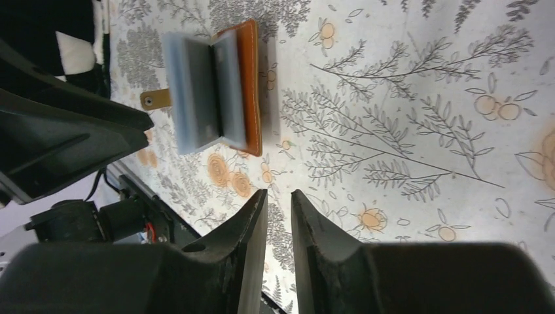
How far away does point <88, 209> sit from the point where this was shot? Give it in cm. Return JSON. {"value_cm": 42.5}
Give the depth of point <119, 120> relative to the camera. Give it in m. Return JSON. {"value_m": 0.210}
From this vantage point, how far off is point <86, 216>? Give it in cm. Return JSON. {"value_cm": 41.6}
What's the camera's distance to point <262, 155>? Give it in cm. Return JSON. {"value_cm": 26.4}
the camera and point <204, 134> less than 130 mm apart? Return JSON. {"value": false}
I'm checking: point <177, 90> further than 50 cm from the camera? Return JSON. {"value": false}
